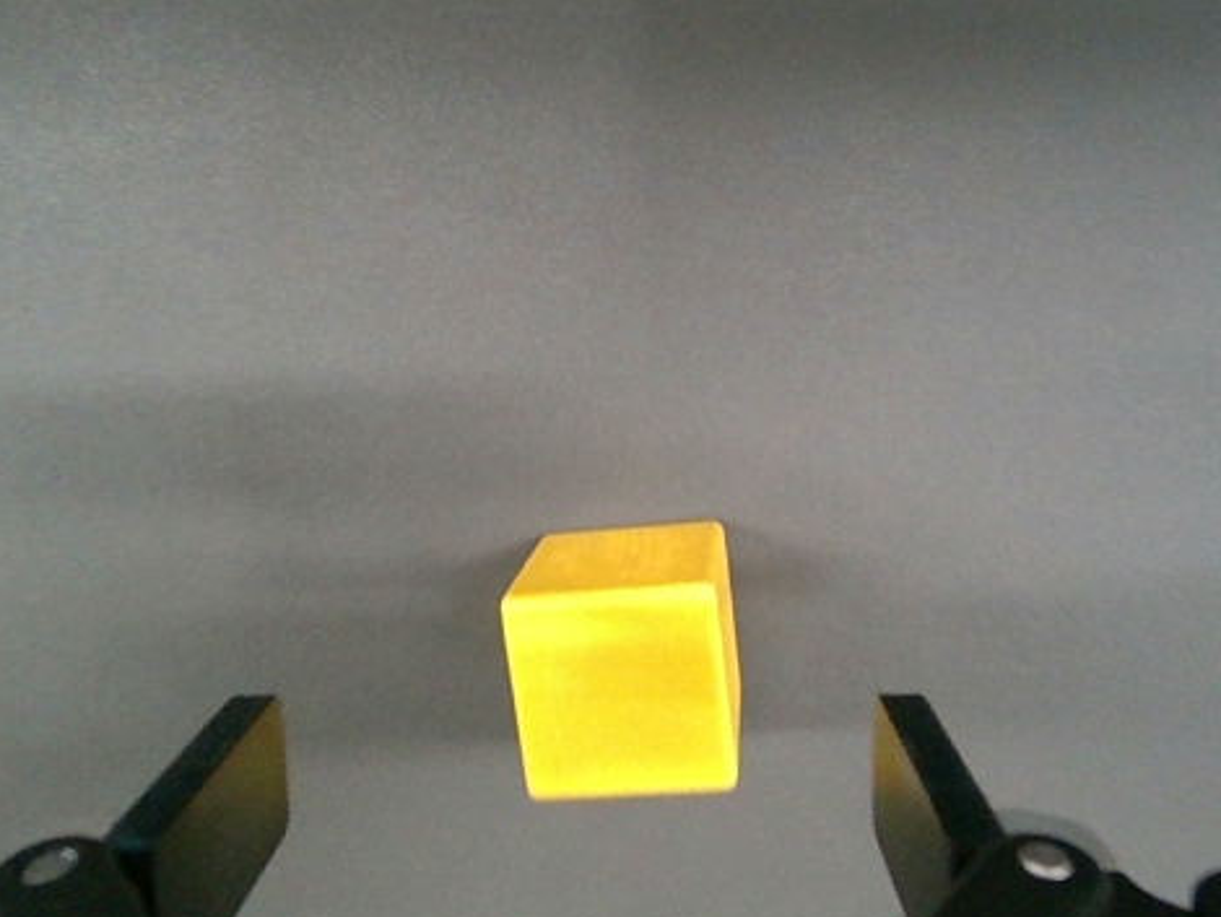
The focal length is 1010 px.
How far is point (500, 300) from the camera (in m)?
0.26
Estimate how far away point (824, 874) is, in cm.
28.1
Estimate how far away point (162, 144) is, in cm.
25.4
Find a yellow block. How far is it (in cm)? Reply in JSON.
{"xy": [619, 658], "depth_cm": 21.8}
